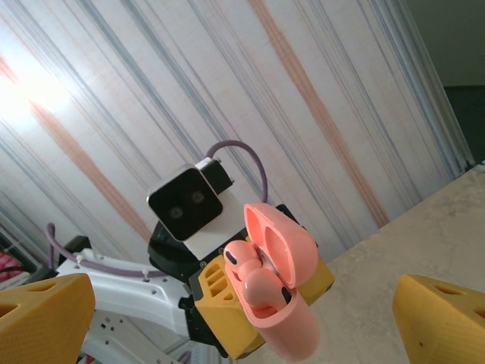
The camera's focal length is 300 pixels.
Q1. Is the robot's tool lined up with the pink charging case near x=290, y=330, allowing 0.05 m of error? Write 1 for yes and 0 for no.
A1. 1

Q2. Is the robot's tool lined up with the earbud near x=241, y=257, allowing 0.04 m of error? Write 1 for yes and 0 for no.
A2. 1

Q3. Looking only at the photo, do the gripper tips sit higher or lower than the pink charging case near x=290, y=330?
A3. The gripper tips are higher in the photo.

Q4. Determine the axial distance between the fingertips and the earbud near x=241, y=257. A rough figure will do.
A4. Around 0.04 m forward.

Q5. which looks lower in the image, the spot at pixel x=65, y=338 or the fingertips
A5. In the image, the spot at pixel x=65, y=338 appears lower than the fingertips.

